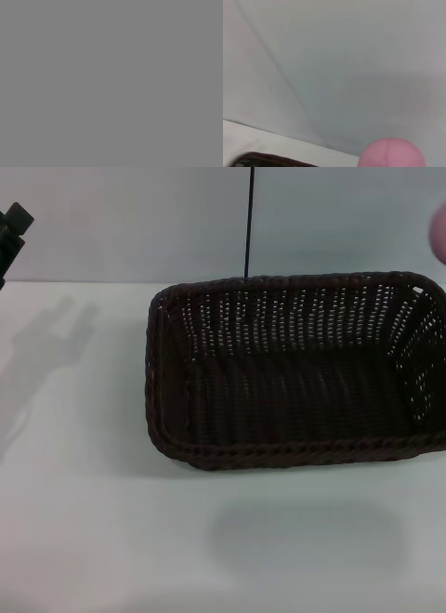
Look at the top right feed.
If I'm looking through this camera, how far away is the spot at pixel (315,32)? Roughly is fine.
10 inches
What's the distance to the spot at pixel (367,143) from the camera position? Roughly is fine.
15 inches
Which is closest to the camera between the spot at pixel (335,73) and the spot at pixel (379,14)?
the spot at pixel (379,14)
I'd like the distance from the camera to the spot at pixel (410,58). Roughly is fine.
9 inches
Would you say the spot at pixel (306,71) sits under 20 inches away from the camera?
yes
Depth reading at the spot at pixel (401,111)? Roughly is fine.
11 inches
